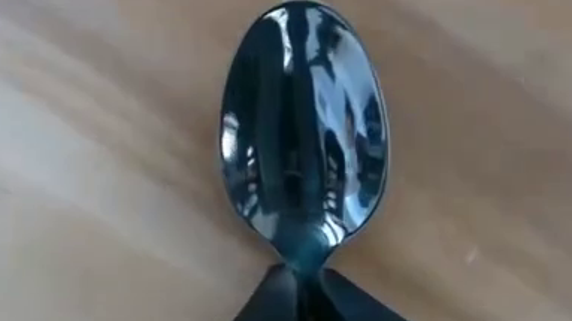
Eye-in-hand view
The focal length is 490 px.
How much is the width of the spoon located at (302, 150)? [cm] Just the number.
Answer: 3.4
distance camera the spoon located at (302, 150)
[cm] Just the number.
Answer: 9.8
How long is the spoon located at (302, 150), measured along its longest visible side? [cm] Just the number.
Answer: 5.5
